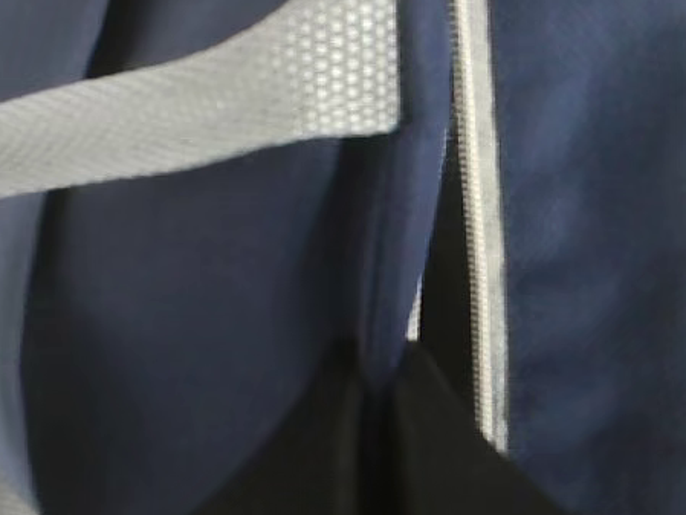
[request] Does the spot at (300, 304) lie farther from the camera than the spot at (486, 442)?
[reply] yes
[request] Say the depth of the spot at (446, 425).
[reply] 9.1 cm
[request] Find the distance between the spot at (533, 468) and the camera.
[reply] 12.8 cm
